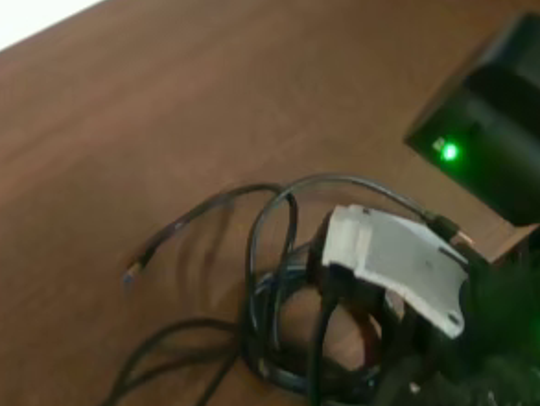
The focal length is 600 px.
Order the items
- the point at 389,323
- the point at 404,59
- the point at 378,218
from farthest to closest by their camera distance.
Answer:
the point at 404,59 > the point at 389,323 > the point at 378,218

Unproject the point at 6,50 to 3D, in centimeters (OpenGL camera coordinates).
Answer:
(-24.4, 14.1, -52.5)

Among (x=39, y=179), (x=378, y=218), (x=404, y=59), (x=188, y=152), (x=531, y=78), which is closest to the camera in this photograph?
(x=531, y=78)

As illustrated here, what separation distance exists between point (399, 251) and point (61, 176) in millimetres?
289

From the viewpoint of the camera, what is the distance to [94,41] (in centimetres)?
54.2

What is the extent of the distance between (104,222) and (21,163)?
9.0 centimetres

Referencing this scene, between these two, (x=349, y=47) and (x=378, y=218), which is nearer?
(x=378, y=218)

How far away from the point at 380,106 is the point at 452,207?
111mm

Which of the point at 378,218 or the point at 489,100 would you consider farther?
the point at 378,218

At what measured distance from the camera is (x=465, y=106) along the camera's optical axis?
22.2 cm

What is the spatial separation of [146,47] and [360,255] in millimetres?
345

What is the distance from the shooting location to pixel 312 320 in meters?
0.432

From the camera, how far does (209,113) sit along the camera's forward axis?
51.5 cm

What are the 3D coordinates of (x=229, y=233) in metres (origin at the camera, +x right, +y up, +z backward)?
(-0.032, -0.023, -0.459)

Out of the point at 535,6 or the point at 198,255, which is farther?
the point at 535,6

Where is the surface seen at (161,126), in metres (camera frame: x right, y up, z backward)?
(-0.093, 0.065, -0.502)

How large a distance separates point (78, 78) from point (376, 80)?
27.1 cm

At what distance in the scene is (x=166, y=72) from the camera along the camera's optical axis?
0.532 meters

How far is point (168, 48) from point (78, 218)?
19.2cm

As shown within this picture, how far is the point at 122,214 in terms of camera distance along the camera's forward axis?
45.6 cm

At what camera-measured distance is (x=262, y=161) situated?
0.496 metres

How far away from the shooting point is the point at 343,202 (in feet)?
1.592

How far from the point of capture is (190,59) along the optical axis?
0.543 meters
